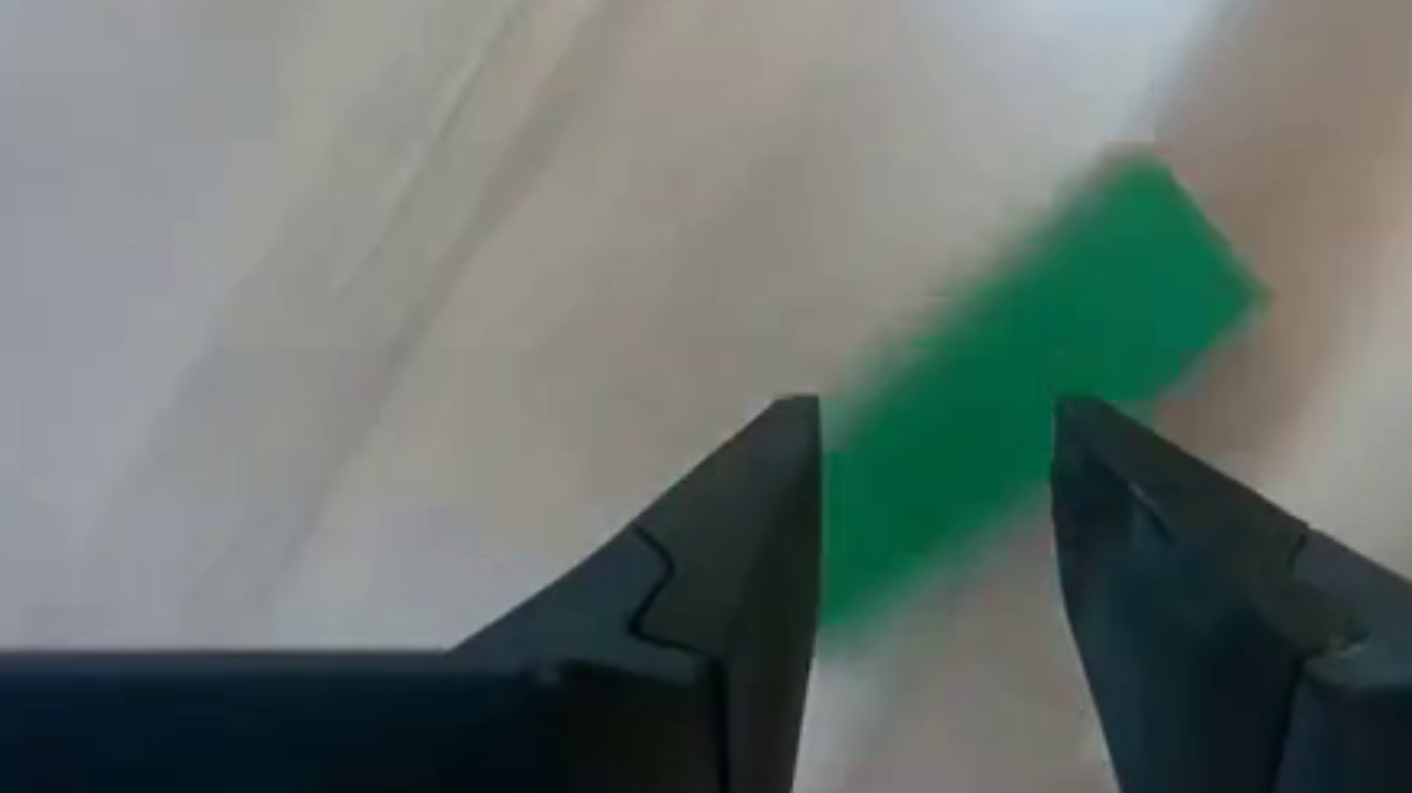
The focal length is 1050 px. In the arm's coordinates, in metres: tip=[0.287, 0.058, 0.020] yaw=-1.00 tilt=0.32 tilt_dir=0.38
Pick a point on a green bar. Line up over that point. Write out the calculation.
Green bar: pixel (1107, 323)
Going straight down, the gripper lands at: (914, 403)
Offset right in the picture ≈ 0.026 m
Offset up in the picture ≈ 0.011 m
Picture right, in the arm's axes = (cos(yaw), sin(yaw)) = (cos(-1.00), sin(-1.00)) = (0.540, -0.841)
Picture up, in the arm's axes = (-sin(yaw), cos(yaw)) = (0.841, 0.540)
Move = offset right × picture right + offset up × picture up = 0.026 × (0.540, -0.841) + 0.011 × (0.841, 0.540) = (0.023, -0.016) m
Target = tip + move = (0.287, 0.058) + (0.023, -0.016) = (0.310, 0.042) m
Distance to move = √(0.023² + (-0.016)²) = 0.028 m
Already lined up (within 0.02 m)? 0.028 ≥ 0.02, so no
